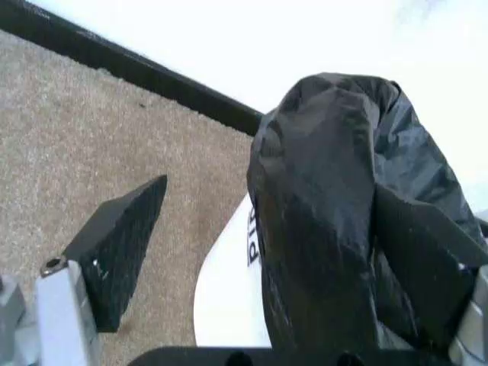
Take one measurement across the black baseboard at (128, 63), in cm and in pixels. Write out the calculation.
Real size ≈ 4.3 cm
Edge pixels: (123, 77), (133, 52)
Size in pixels = √((133 - 123)² + (77 - 52)²) = 27 px
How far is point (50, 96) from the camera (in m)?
0.366
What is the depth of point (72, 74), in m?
0.392
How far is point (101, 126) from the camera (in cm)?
38.9
